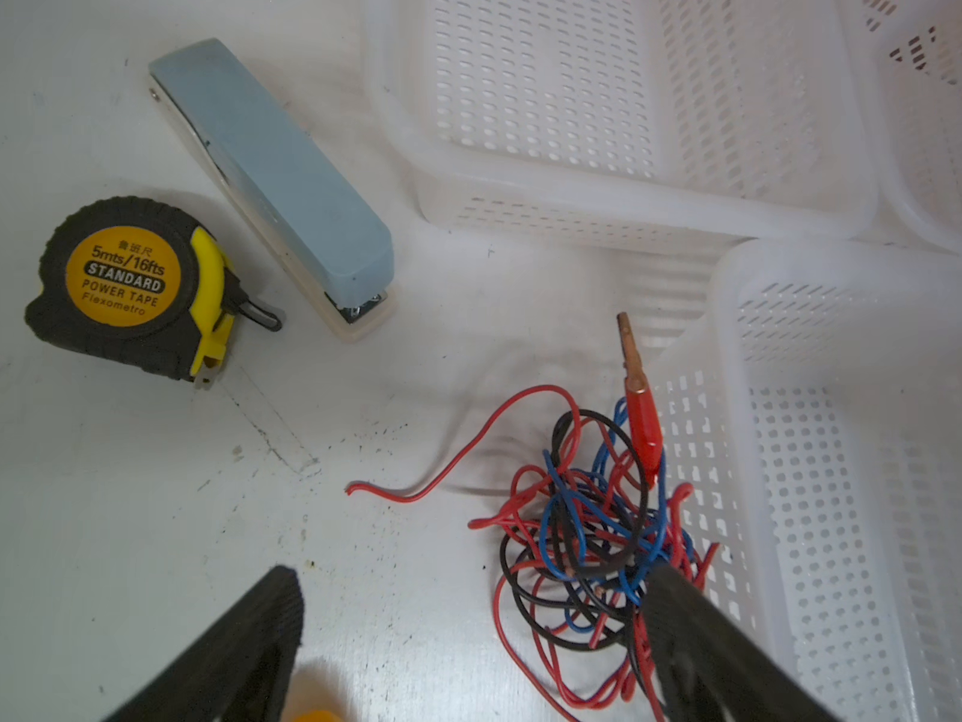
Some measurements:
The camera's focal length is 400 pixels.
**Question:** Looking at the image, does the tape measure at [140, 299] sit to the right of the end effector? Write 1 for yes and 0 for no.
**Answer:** 0

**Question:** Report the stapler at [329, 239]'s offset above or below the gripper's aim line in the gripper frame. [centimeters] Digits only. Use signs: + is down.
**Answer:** -5.5

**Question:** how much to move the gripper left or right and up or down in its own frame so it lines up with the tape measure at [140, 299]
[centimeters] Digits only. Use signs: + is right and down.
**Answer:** -14.0, -3.3

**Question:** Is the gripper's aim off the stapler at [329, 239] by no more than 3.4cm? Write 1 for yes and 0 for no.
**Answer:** 0

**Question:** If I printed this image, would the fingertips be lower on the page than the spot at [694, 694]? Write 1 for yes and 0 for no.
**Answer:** 0

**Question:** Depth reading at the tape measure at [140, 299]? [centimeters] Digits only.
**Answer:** 17.1

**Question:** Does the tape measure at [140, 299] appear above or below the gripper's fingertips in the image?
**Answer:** above

